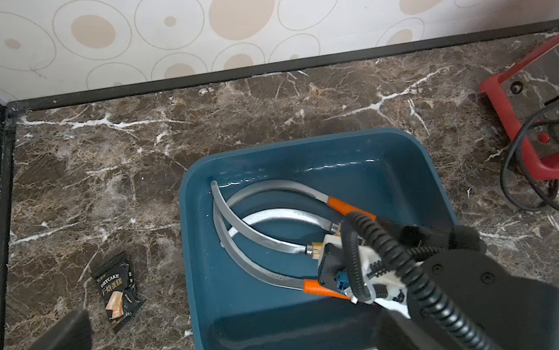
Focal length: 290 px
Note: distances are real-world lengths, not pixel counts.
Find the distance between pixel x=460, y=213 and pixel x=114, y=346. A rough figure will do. 54 centimetres
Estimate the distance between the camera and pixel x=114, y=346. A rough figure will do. 35 centimetres
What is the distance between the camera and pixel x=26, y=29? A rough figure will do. 34 centimetres
